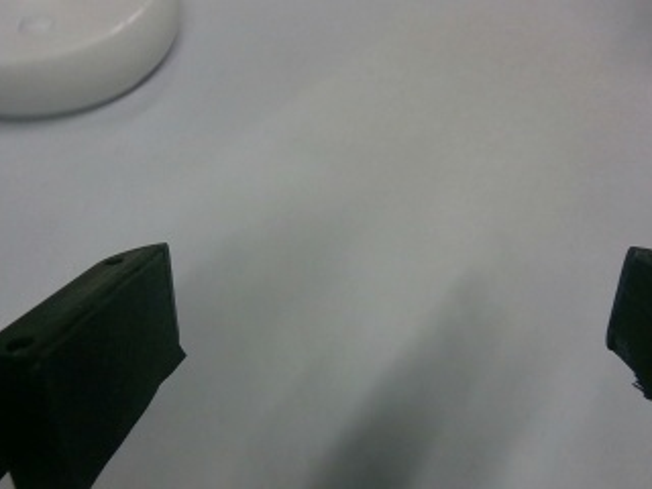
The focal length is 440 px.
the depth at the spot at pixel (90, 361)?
~0.067 m.
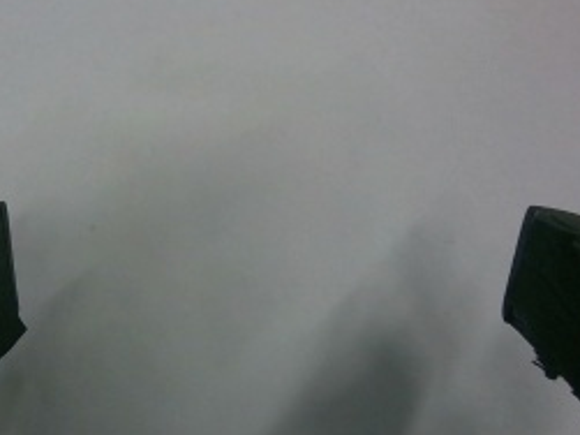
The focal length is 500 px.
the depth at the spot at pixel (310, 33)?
~0.153 m.
